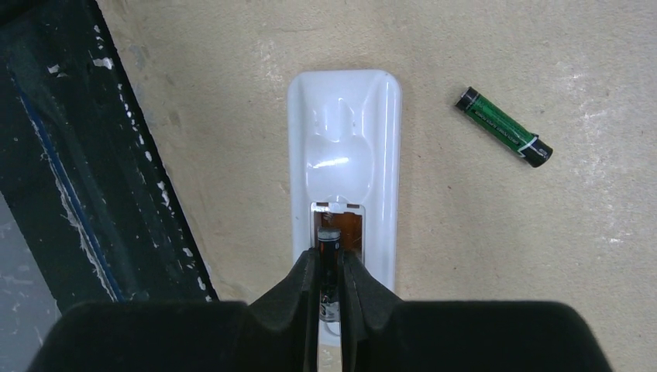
<question>How much is the distance from the spot at (134, 111) to the spot at (467, 241)?
[A] 85 mm
[B] 184 mm</question>
<answer>[B] 184 mm</answer>
<question>Compute the norm of the vector from the spot at (237, 155) to the spot at (380, 334).
[A] 147 mm
[B] 85 mm</question>
<answer>[A] 147 mm</answer>
<question>Calculate the distance from the spot at (416, 69) to the spot at (440, 270).
[A] 95 mm
[B] 199 mm</question>
<answer>[A] 95 mm</answer>
<question>What distance separates the spot at (440, 270) from the camera?
[A] 164 mm
[B] 93 mm</question>
<answer>[A] 164 mm</answer>
<question>Tell me the distance from the viewpoint to the spot at (467, 241).
[A] 84 mm
[B] 158 mm
[C] 294 mm</question>
<answer>[B] 158 mm</answer>
<question>Check which of the spot at (134, 111) and the spot at (380, 334) is farther from the camera.
[A] the spot at (380, 334)
[B] the spot at (134, 111)</question>
<answer>[B] the spot at (134, 111)</answer>
